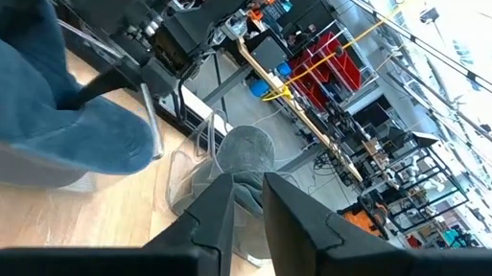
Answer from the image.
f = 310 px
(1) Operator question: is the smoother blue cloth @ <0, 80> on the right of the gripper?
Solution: no
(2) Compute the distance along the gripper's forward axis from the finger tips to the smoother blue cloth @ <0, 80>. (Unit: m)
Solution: 0.114 m or so.
